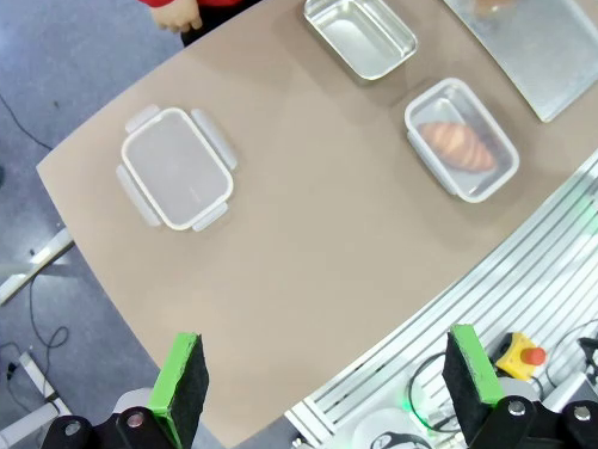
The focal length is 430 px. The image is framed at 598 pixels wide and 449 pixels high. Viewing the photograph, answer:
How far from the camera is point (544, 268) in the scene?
0.831 metres

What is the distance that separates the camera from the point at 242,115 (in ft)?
2.286

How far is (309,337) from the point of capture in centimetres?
67.1

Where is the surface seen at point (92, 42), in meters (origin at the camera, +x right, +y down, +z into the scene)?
(-0.909, -0.783, 1.624)

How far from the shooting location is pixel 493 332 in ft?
2.687

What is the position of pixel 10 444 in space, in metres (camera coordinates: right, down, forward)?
(-0.995, 0.744, 1.101)

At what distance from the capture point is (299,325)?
0.672m

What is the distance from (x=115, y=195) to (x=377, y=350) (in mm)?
560

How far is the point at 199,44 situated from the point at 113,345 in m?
1.244

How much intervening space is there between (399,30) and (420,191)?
282 millimetres

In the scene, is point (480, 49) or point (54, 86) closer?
point (480, 49)

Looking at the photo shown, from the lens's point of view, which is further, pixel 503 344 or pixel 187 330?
pixel 503 344

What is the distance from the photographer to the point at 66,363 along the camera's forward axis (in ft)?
4.938

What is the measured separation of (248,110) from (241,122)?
0.078 feet

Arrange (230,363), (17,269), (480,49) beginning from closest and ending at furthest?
(230,363) < (480,49) < (17,269)

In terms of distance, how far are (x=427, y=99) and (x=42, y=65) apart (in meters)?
1.734

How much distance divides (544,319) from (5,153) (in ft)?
6.718

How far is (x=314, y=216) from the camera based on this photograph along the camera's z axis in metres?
0.686

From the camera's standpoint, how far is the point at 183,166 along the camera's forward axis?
68.5 cm

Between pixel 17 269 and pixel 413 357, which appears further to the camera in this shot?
pixel 17 269

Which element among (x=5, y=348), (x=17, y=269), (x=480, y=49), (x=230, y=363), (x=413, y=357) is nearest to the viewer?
(x=230, y=363)

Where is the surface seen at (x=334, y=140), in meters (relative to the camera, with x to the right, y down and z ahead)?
(0.058, -0.138, 0.698)

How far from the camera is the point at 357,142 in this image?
699mm
